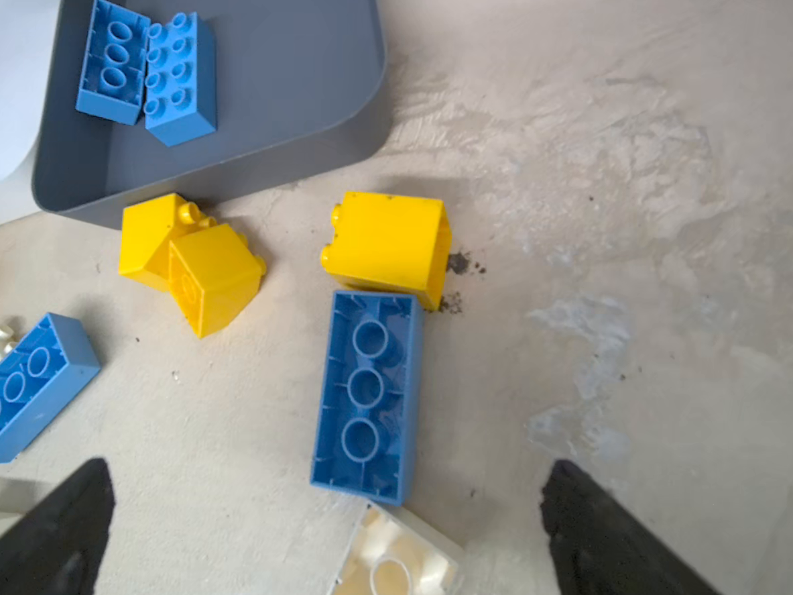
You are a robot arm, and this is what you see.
Cutting away the image from the bottom up, is the blue brick seen at [365, 441] gone before the yellow block seen at [387, 251]?
A) no
B) yes
B
If the image is covered over from the bottom upward, is the yellow block seen at [387, 251] hidden before the blue brick seen at [365, 441]?
A) no
B) yes
A
